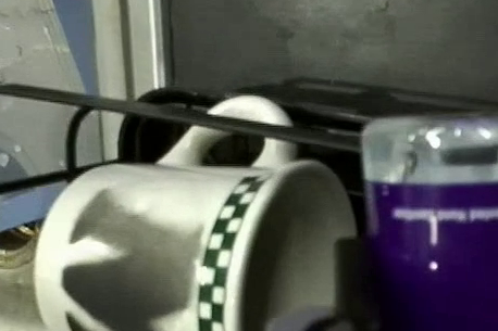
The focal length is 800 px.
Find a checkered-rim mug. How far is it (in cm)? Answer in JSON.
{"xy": [184, 244], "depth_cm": 24.6}
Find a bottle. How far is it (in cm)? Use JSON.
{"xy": [483, 181], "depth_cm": 14.1}
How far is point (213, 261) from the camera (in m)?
0.239
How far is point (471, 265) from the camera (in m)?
0.142
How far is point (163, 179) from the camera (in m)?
0.269
